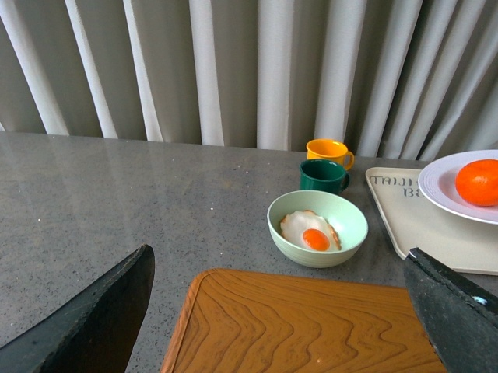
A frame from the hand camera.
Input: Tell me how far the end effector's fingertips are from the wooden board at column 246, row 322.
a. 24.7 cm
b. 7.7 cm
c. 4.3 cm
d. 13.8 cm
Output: a
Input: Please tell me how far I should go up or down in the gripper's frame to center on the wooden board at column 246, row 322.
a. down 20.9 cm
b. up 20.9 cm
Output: a
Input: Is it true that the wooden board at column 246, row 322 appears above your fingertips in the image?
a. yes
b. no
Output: b
